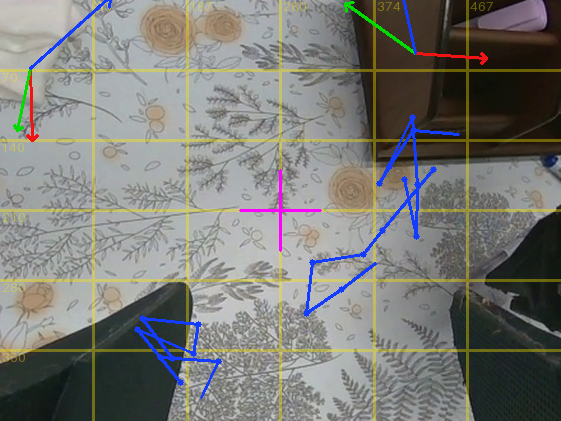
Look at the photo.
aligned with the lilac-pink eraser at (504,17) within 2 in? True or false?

False

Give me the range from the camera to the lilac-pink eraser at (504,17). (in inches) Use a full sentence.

Relative to the camera, the lilac-pink eraser at (504,17) sits at a depth of 13.7 in.

